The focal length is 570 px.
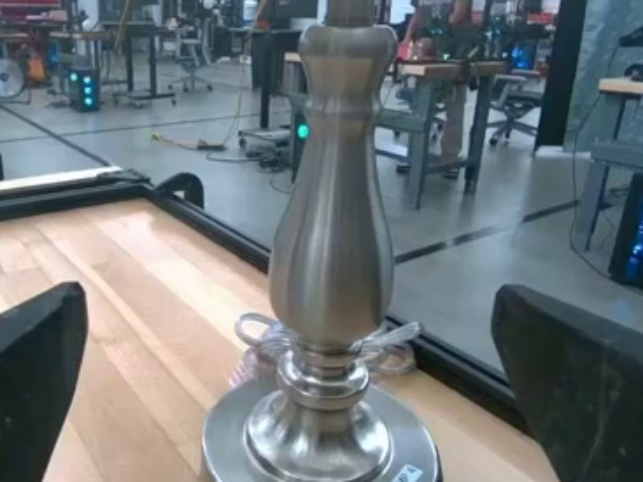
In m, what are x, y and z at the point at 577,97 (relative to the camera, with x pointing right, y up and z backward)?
(1.683, 0.968, -4.101)

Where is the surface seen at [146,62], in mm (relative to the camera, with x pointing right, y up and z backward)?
(-1614, 1648, -5015)

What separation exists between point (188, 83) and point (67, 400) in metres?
5.407

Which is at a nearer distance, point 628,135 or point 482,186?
point 628,135

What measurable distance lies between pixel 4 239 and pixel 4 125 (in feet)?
14.710

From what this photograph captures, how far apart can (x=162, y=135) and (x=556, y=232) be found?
9.204ft

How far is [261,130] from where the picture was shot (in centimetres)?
419.8

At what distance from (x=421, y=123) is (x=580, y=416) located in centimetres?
356.3

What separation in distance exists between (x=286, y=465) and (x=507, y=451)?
6.11 inches

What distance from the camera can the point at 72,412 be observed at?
14.31 inches

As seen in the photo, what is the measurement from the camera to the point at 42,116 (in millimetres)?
4347

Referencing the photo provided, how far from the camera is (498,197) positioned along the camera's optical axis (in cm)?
382.4

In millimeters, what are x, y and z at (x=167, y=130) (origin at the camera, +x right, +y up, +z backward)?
(-1218, 870, -4335)

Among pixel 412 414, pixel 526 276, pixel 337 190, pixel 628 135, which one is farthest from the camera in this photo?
pixel 628 135

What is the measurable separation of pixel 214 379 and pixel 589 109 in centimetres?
415.3

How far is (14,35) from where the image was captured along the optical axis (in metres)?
4.324

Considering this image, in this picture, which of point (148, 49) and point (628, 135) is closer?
point (628, 135)

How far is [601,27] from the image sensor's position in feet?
12.790

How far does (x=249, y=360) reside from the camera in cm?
40.1

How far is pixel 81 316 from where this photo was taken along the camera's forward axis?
0.327ft

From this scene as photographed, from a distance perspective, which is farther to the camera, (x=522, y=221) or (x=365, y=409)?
(x=522, y=221)

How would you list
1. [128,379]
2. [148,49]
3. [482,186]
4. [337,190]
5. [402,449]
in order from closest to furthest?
[337,190] < [402,449] < [128,379] < [482,186] < [148,49]

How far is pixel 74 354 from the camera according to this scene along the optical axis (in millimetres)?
96
